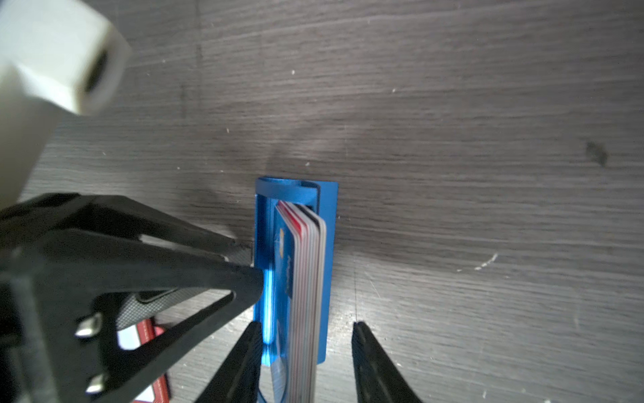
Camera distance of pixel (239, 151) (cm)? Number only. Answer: 14.0
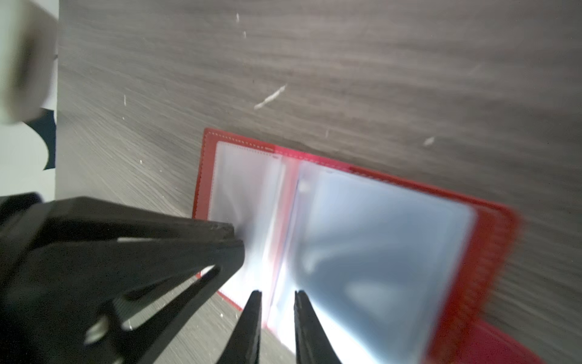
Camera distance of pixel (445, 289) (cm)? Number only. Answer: 8.1
